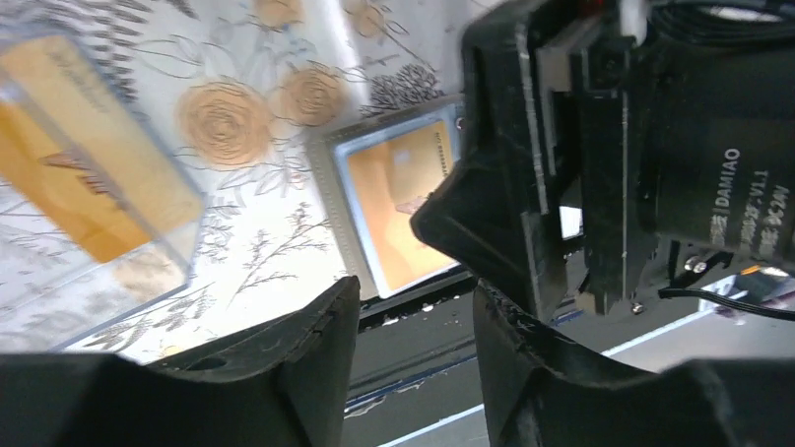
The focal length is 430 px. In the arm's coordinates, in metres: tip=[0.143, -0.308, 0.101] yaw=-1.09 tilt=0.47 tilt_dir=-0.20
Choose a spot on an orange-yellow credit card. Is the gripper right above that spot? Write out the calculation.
Orange-yellow credit card: pixel (85, 163)
Where the gripper would land: (369, 199)
Gap right in the picture ≈ -0.118 m
Gap up in the picture ≈ 0.028 m
Picture right, in the arm's axes = (cos(yaw), sin(yaw)) = (cos(-1.09), sin(-1.09)) = (0.462, -0.887)
Picture up, in the arm's axes = (-sin(yaw), cos(yaw)) = (0.887, 0.462)
Move = gap right × picture right + gap up × picture up = -0.118 × (0.462, -0.887) + 0.028 × (0.887, 0.462) = (-0.030, 0.118) m
New position = tip + move = (0.143, -0.308) + (-0.030, 0.118) = (0.113, -0.190) m
Length of the move = √((-0.030)² + 0.118²) = 0.122 m
Lined up (within 0.02 m)? 0.122 ≥ 0.02, so no
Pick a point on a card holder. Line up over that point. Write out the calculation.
Card holder: pixel (384, 159)
Where the gripper would land: (369, 199)
Gap right in the picture ≈ 0.009 m
Gap up in the picture ≈ 0.019 m
Picture right, in the arm's axes = (cos(yaw), sin(yaw)) = (cos(-1.09), sin(-1.09)) = (0.462, -0.887)
Picture up, in the arm's axes = (-sin(yaw), cos(yaw)) = (0.887, 0.462)
Move = gap right × picture right + gap up × picture up = 0.009 × (0.462, -0.887) + 0.019 × (0.887, 0.462) = (0.021, 0.001) m
New position = tip + move = (0.143, -0.308) + (0.021, 0.001) = (0.164, -0.307) m
Length of the move = √(0.021² + 0.001²) = 0.021 m
Lined up before moving (within 0.02 m)? 0.021 ≥ 0.02, so no
